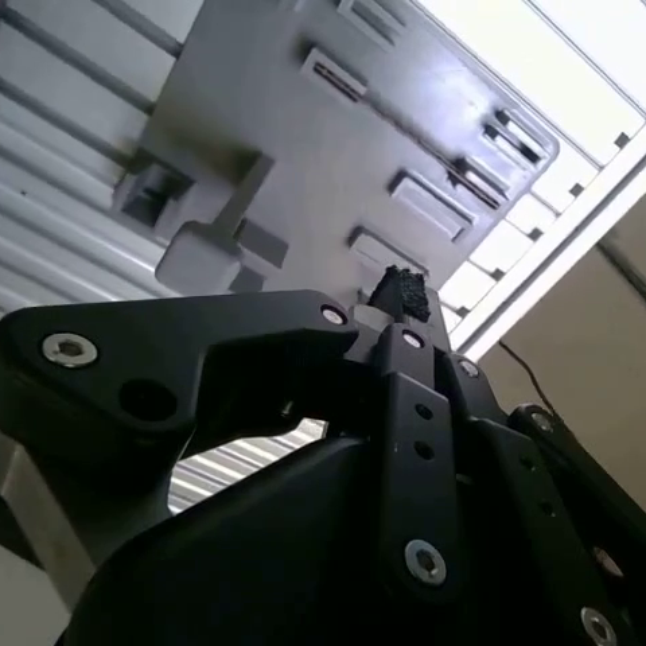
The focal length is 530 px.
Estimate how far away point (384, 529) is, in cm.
6.6
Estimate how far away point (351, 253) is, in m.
0.369
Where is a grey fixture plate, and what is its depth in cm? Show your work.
Location: (237, 100)
Edge pixels: (175, 64), (493, 225)
Span in pixels = √((493 - 175)² + (225 - 64)²) = 356 px
Real span ≈ 21.8 cm
Distance = focal length × real span / span in pixels = 530 × 21.8 / 356 = 32.5 cm
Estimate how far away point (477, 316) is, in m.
0.412
